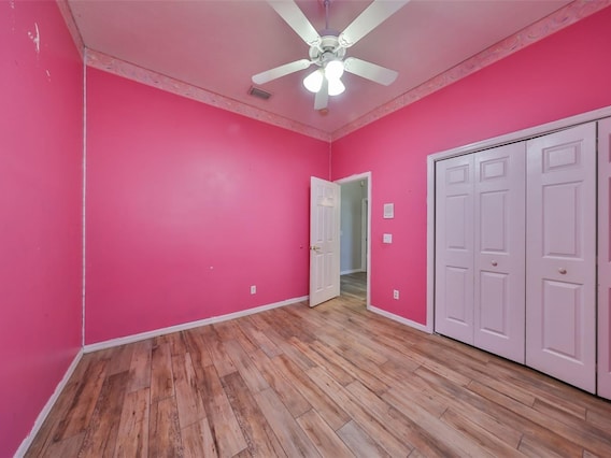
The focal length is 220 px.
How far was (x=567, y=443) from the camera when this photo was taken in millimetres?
1224

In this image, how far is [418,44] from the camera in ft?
6.63

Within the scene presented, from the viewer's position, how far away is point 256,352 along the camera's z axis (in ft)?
7.16

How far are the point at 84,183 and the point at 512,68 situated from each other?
163 inches

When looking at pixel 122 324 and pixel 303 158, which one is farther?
pixel 303 158

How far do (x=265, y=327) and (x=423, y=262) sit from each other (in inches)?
82.1

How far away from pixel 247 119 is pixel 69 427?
3317mm

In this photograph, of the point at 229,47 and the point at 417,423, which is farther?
the point at 229,47

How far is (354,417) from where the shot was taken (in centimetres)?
141

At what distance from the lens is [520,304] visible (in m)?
1.92

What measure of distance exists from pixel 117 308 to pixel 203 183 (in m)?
1.62

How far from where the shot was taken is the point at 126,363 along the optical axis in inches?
78.8

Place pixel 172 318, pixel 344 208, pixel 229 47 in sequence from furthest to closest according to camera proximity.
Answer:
pixel 344 208 → pixel 172 318 → pixel 229 47

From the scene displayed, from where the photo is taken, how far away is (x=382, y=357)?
2.06 meters

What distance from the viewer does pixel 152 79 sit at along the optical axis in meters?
2.47

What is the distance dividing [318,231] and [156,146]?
236 cm

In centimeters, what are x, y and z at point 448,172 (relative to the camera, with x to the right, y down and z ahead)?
(158, -62, 239)

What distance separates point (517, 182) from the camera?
193cm

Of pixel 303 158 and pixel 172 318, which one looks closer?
pixel 172 318

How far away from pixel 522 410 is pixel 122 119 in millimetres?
4216

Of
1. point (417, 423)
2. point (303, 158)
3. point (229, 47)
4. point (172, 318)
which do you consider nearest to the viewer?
point (417, 423)

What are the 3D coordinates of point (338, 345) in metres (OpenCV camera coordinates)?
(0.35, 1.22, 2.27)

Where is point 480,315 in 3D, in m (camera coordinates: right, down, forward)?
(1.75, 0.87, 2.16)
